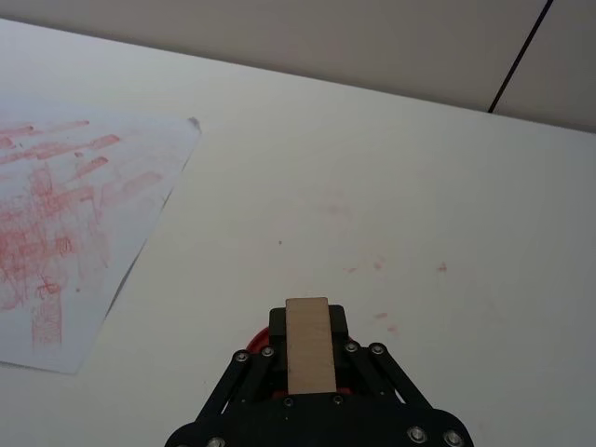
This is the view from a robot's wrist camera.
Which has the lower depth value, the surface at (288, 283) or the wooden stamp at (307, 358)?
the wooden stamp at (307, 358)
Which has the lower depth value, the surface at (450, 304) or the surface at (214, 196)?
the surface at (450, 304)
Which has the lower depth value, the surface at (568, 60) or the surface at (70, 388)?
the surface at (70, 388)
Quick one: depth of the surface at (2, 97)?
roughly 30.4 centimetres
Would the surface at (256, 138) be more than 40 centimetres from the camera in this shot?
no
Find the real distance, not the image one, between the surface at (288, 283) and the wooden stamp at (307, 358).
roughly 8.1 centimetres
